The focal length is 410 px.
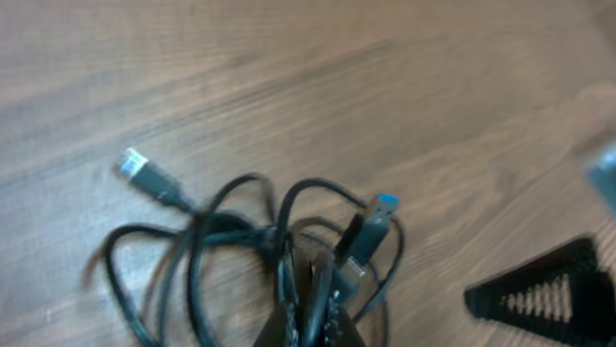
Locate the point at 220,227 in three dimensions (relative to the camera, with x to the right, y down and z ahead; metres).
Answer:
(-0.055, 0.034, 0.254)

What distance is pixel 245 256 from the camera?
0.258 m

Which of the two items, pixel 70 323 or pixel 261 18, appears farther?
pixel 261 18

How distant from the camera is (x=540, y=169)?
47.5 centimetres

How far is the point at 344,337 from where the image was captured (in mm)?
73

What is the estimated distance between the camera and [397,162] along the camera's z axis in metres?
0.355

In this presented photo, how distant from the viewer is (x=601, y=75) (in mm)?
674

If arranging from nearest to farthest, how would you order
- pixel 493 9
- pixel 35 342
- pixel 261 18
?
1. pixel 35 342
2. pixel 261 18
3. pixel 493 9

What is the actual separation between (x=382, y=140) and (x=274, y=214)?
129 mm

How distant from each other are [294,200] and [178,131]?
91 millimetres

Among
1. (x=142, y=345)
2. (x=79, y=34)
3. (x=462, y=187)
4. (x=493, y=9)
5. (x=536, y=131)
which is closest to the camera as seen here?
(x=142, y=345)

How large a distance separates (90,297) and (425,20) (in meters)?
0.415

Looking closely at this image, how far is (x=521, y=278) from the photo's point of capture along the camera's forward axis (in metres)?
0.229

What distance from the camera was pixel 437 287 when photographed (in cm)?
33.2

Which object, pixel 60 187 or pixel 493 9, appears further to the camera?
pixel 493 9

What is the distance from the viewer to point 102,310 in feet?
0.688

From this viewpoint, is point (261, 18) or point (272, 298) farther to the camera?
point (261, 18)

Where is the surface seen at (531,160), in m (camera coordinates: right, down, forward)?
(0.265, -0.016, 0.472)

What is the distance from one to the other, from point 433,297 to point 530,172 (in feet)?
0.758

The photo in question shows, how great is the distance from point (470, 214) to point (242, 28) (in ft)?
0.868

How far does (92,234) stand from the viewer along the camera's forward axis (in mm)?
219

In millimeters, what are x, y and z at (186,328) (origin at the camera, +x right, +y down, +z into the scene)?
(-68, 87, 227)
